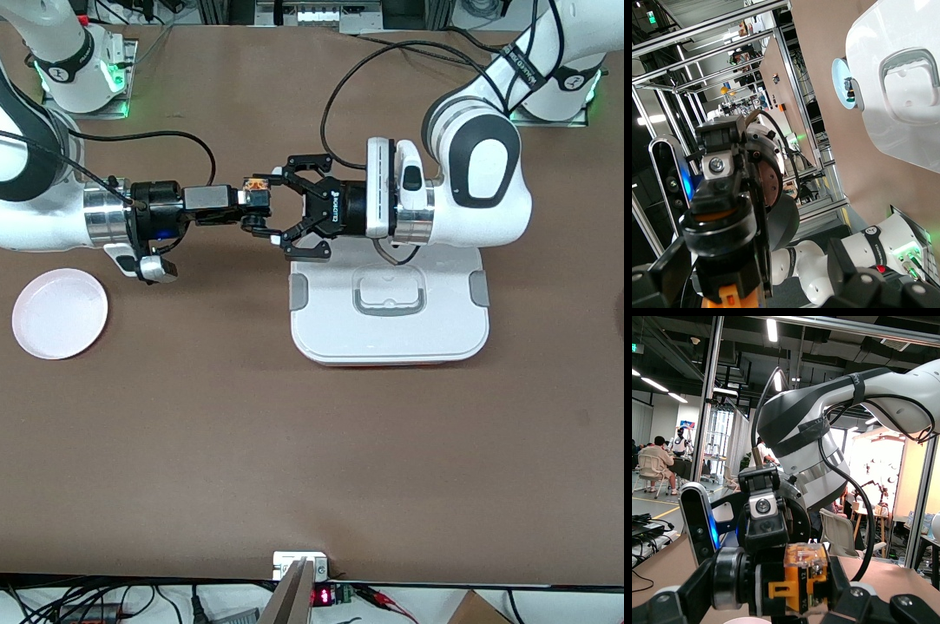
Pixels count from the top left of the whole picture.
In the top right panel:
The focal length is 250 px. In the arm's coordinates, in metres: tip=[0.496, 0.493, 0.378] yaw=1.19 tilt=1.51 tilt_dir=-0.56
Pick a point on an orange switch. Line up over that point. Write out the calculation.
Orange switch: at (730, 298)
Where the gripper would land: (760, 245)
Offset right in the image ≈ 0.016 m, after correcting for the viewing angle (in raw pixels, the point is left of the landing spot)
Offset up in the image ≈ 0.026 m, after correcting for the viewing angle (in raw pixels, the point is below the landing spot)
Image right, in the arm's axes = (cos(yaw), sin(yaw)) = (cos(1.19), sin(1.19)) = (0.372, 0.928)
Image up, in the arm's axes = (-sin(yaw), cos(yaw)) = (-0.928, 0.372)
Move = offset right × image right + offset up × image up = 0.016 × (0.372, 0.928) + 0.026 × (-0.928, 0.372) = (-0.018, 0.025) m
New position = tip + move = (0.496, 0.493) + (-0.018, 0.025) = (0.478, 0.518) m
Length of the move = √((-0.018)² + 0.025²) = 0.031 m
Lined up to begin with (within 0.02 m)? 0.031 ≥ 0.02, so no
